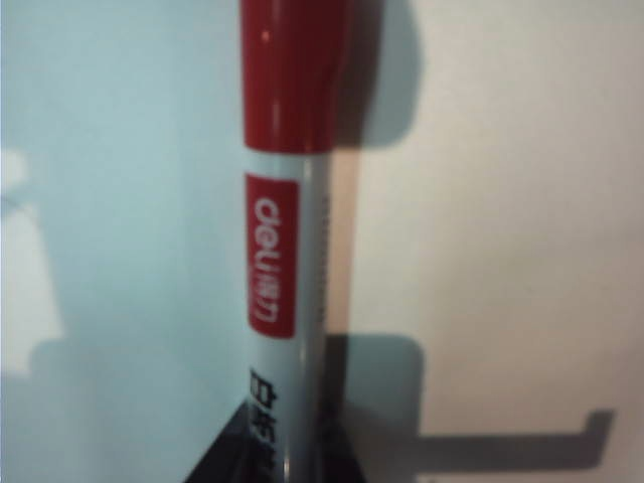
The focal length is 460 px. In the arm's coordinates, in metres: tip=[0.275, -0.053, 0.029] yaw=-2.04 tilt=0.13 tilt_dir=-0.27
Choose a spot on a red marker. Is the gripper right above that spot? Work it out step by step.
Red marker: at (294, 39)
Going straight down, the gripper lands at: (285, 425)
Offset right in the picture: about 0.002 m
Offset up in the picture: about 0.073 m
Picture right, in the arm's axes = (cos(yaw), sin(yaw)) = (cos(-2.04), sin(-2.04)) = (-0.452, -0.892)
Picture up, in the arm's axes = (-sin(yaw), cos(yaw)) = (0.892, -0.452)
Move = offset right * picture right + offset up * picture up = 0.002 * (-0.452, -0.892) + 0.073 * (0.892, -0.452) = (0.064, -0.035) m
Target = tip + move = (0.275, -0.053) + (0.064, -0.035) = (0.339, -0.088) m
Distance to move = sqrt(0.064^2 + (-0.035)^2) = 0.073 m
Lined up (within 0.02 m)? 0.073 >= 0.02, so no
